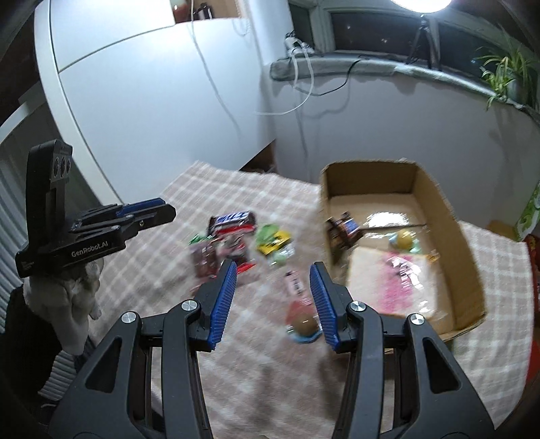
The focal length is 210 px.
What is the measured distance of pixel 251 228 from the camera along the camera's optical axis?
30.5 centimetres

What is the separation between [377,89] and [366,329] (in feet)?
2.13

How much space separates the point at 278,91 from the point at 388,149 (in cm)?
43.7

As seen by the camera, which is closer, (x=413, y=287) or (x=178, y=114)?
(x=413, y=287)

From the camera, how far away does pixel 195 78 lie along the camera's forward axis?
439 mm

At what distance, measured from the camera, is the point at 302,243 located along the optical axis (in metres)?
0.28

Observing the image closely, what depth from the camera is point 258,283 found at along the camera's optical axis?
0.25 metres

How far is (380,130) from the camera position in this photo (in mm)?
563

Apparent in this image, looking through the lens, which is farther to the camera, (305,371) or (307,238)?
(307,238)

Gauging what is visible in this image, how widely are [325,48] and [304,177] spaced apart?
91.2 cm

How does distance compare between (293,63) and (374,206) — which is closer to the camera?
(374,206)

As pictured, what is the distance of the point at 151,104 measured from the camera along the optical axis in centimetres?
37.0

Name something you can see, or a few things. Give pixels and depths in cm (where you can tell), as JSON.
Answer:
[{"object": "small round snack", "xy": [301, 324], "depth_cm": 19.3}, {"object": "white wall", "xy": [152, 101], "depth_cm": 36.7}, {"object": "pink-printed packet", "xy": [401, 280], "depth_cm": 17.1}, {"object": "green wrapper", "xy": [403, 239], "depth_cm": 22.8}, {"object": "cardboard box", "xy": [451, 248]}]

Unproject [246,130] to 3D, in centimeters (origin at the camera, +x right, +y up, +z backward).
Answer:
(-8.6, 28.2, -67.1)

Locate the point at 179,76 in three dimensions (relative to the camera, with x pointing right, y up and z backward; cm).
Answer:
(-22.9, 33.8, -39.8)

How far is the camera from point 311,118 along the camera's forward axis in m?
0.68

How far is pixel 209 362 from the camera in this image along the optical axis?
0.593ft

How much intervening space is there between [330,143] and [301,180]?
0.800 feet
